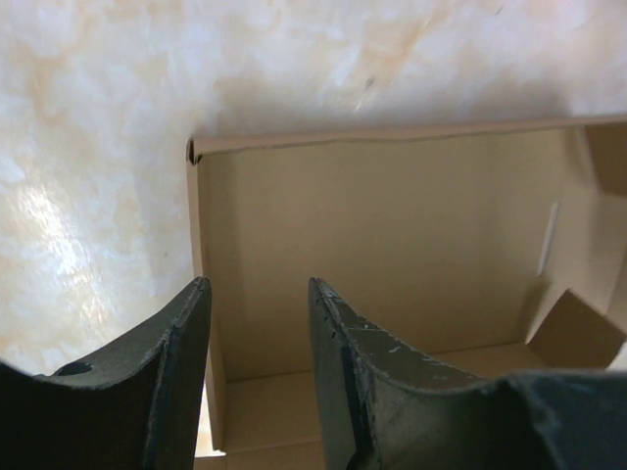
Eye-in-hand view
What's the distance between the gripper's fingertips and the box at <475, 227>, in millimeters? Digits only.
217
